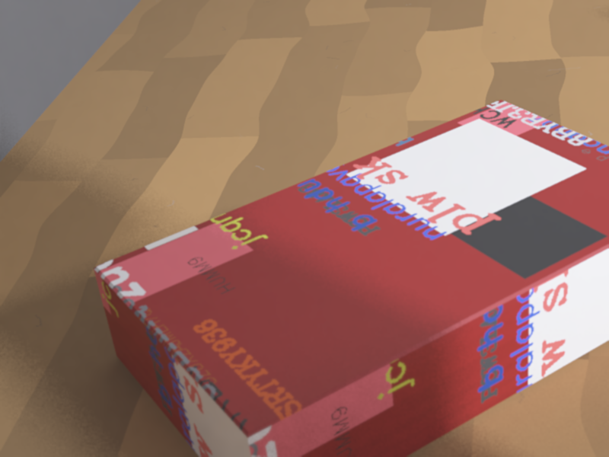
Between the spot at pixel (160, 312) and the spot at pixel (247, 436), the one that lies farther from the camera is the spot at pixel (160, 312).
The distance of the spot at pixel (305, 430) from the spot at pixel (210, 8) is about 40.0 cm.
The depth of the spot at pixel (190, 291) is 28.3 cm.
